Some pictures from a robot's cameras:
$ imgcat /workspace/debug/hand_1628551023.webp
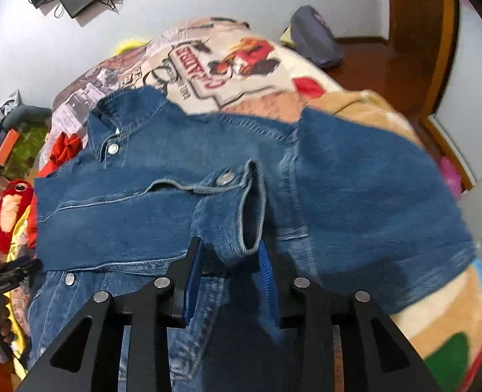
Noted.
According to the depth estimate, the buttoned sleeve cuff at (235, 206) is 15.0 cm from the camera.
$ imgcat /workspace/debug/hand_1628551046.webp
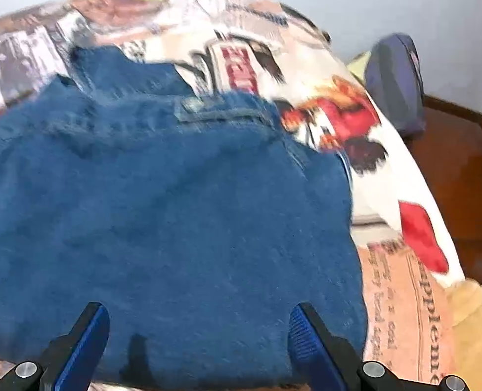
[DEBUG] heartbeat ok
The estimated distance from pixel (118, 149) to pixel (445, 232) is 38.6 cm.
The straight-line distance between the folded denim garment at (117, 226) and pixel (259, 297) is 10.5 cm.
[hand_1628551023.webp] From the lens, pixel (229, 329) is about 12.2 cm away.
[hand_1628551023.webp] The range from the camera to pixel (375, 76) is 98.6 cm.
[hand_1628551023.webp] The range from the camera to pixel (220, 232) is 14.4 cm.
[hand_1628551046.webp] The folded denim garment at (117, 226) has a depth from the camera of 19.3 cm.
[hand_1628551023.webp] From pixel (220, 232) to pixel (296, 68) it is 38.1 cm.
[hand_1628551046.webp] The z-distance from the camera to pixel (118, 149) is 21.8 cm.
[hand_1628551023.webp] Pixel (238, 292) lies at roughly 14.1 cm from the camera.
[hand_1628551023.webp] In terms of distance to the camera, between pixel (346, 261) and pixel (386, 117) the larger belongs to pixel (386, 117).
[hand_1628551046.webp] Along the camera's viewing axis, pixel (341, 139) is 37.1 cm out.
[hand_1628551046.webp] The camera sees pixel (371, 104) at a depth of 42.5 cm.
